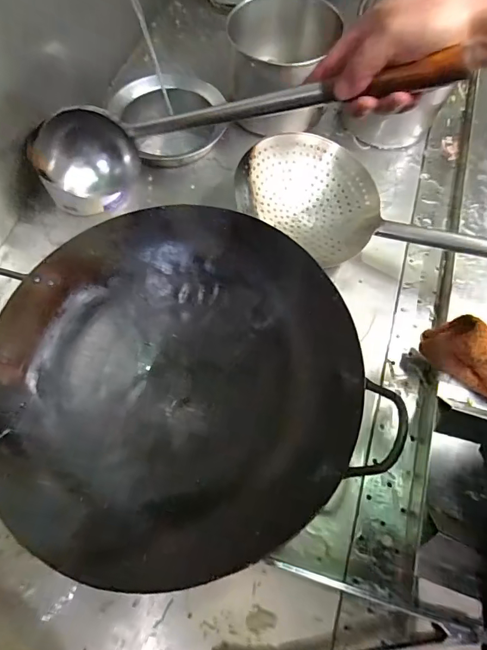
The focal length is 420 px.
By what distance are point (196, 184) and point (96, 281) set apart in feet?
1.142

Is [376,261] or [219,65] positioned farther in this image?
[219,65]

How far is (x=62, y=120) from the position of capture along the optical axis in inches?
21.16

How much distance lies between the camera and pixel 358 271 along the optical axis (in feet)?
2.502

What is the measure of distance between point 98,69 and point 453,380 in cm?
101.7

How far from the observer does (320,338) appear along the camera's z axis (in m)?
0.532

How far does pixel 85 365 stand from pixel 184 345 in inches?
5.64

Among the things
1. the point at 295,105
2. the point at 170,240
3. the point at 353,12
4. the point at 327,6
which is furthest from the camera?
the point at 353,12

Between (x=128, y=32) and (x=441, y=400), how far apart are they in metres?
0.965

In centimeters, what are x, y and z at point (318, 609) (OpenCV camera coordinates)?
(9.3, 35.5, 57.2)

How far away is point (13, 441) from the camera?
1.619ft

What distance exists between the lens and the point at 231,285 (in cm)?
60.1

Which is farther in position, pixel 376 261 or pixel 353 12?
pixel 353 12

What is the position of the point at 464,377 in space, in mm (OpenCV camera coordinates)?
(317, 72, 635)

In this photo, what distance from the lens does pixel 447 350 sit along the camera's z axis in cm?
64.2

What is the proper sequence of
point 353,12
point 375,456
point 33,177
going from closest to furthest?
point 375,456 → point 33,177 → point 353,12

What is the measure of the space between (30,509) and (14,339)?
0.672 feet

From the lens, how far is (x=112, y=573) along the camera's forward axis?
427 mm

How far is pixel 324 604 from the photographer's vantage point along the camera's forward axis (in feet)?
1.882

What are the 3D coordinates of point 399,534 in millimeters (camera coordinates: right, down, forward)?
(210, 283, 617)

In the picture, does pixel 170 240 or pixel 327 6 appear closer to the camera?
pixel 170 240

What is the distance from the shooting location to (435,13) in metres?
0.310

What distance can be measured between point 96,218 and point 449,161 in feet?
2.446
